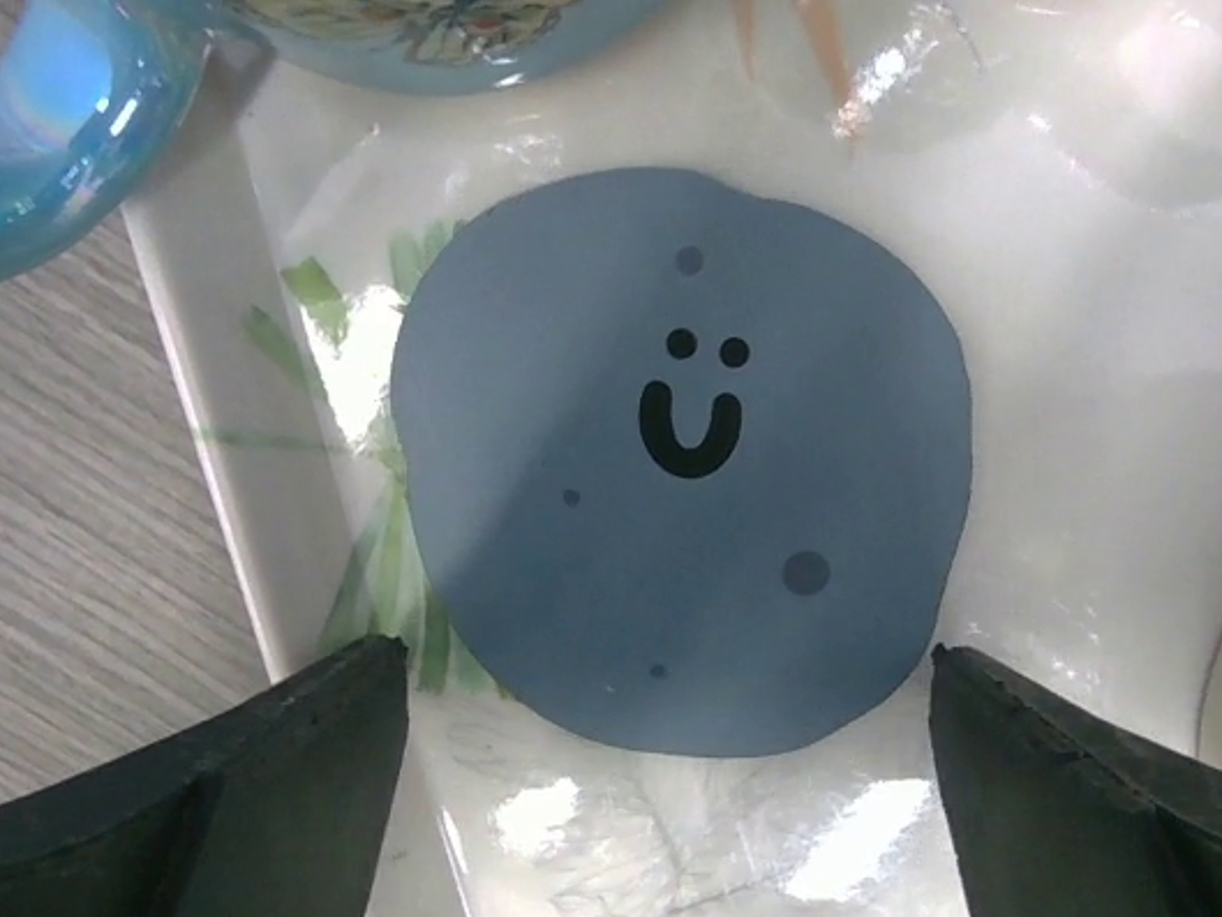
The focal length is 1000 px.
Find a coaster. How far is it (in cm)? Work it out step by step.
Position in the image: (684, 407)
Edges: (394, 386), (954, 544)
Size in pixels = sqrt((954 - 394)**2 + (544 - 386)**2) = 582 px
Actual size ~ 8.5 cm
Distance = focal length * actual size / size in pixels = 1000 * 8.5 / 582 = 14.6 cm
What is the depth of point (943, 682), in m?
0.14
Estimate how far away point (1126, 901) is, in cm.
8.6
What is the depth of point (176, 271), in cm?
12.8
